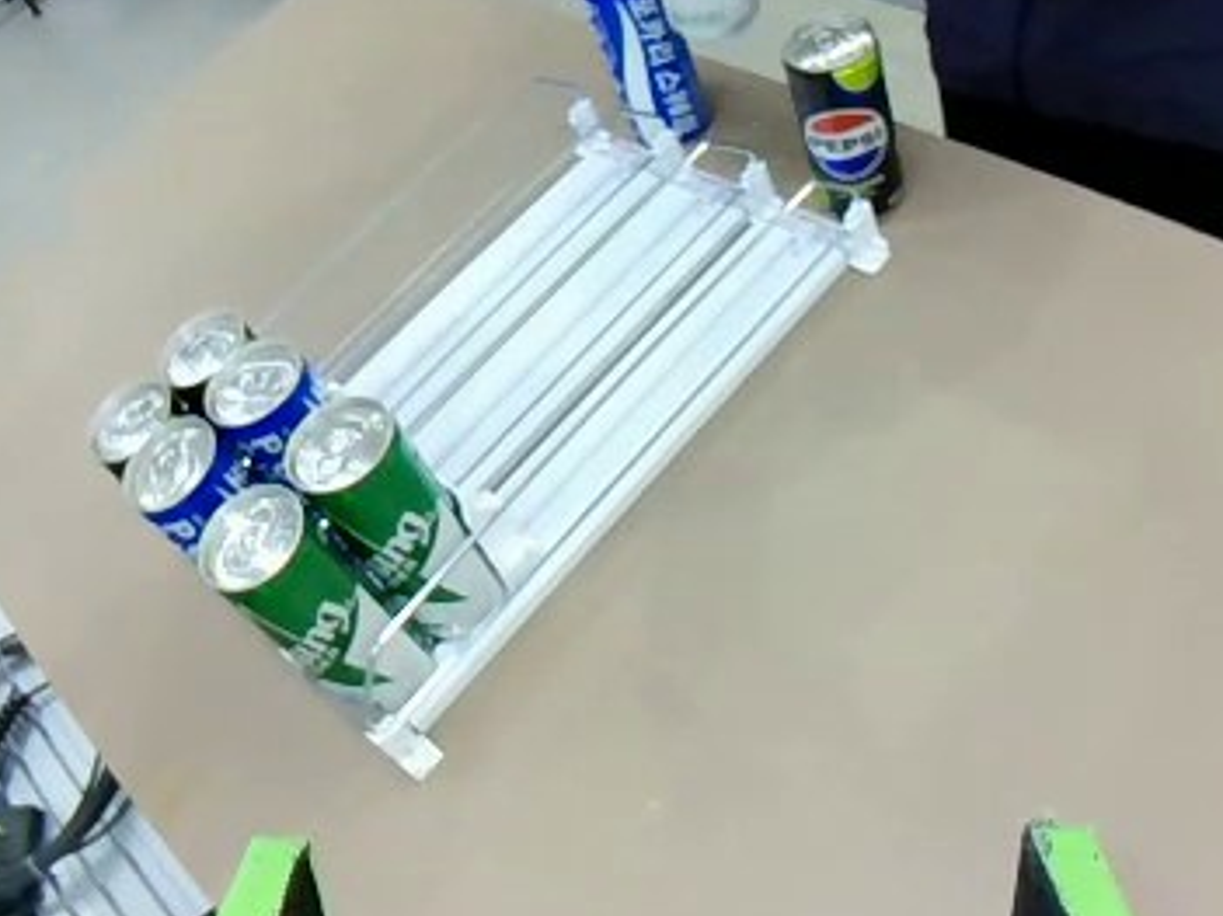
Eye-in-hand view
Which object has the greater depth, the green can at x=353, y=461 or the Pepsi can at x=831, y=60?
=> Farther: the Pepsi can
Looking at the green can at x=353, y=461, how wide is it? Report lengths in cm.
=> Around 4.8 cm, I'd say.
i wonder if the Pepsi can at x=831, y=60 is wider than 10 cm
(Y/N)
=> N
